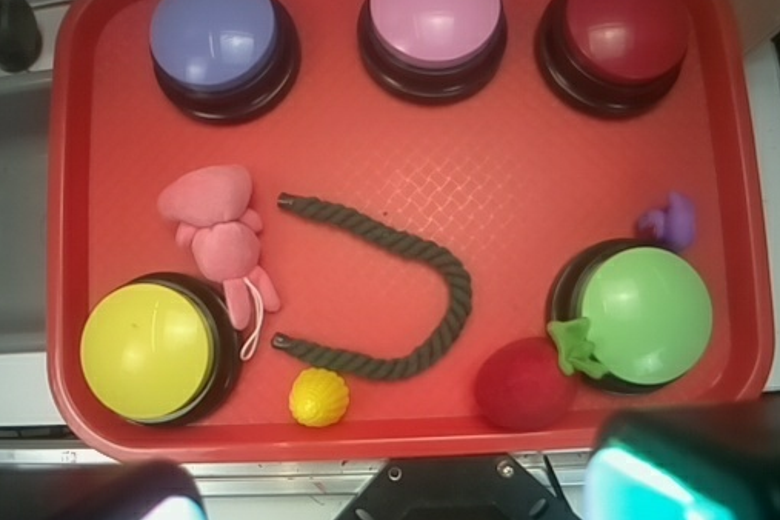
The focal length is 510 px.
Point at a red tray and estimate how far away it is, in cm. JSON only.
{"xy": [506, 176], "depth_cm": 30.2}
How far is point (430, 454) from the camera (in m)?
0.28
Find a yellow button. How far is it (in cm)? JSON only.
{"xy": [146, 345], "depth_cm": 25.6}
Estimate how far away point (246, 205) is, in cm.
28.1
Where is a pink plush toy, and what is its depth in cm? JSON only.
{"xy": [205, 202], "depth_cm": 26.6}
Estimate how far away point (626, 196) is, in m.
0.30
